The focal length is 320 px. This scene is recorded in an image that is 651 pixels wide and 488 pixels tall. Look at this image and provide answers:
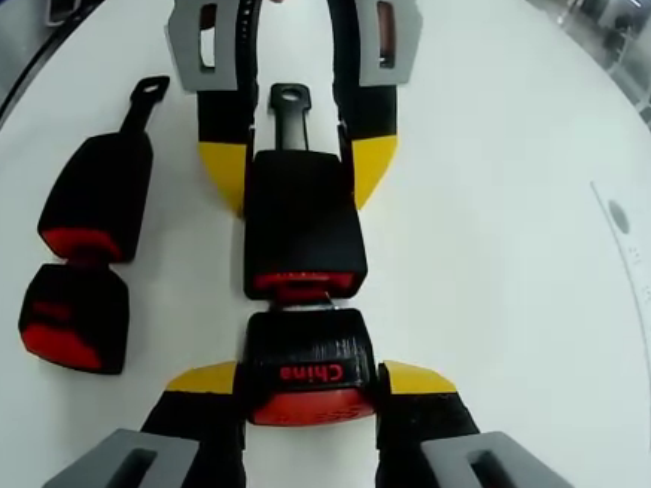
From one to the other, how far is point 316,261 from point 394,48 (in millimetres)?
91

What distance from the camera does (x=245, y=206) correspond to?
0.465 feet

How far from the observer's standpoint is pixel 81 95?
7.43 inches

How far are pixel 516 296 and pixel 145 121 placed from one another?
270 millimetres

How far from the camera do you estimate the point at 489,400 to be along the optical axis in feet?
0.46

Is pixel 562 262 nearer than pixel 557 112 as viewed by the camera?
Yes

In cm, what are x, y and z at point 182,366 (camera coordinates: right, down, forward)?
(-6.3, 5.6, 12.3)

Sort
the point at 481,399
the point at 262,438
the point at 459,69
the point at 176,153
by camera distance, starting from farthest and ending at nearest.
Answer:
the point at 459,69, the point at 176,153, the point at 481,399, the point at 262,438

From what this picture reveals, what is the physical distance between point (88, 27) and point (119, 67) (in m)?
0.16

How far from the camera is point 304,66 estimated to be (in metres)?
0.23

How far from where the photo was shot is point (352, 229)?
0.450 feet

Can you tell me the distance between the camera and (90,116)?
0.18m

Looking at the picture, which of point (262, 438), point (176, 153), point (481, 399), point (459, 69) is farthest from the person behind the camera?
point (459, 69)

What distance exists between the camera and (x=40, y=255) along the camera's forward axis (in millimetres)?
127

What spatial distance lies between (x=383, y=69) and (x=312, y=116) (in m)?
0.10

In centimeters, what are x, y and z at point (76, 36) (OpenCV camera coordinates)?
(-30.2, -25.9, 23.3)

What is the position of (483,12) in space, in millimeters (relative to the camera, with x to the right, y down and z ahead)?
(298, -412, 404)

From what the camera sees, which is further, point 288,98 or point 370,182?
point 288,98

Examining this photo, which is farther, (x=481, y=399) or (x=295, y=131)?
(x=295, y=131)

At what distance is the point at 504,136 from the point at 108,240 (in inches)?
11.85

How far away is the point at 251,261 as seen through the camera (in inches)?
4.88

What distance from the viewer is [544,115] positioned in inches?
10.89

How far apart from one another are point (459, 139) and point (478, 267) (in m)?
0.11
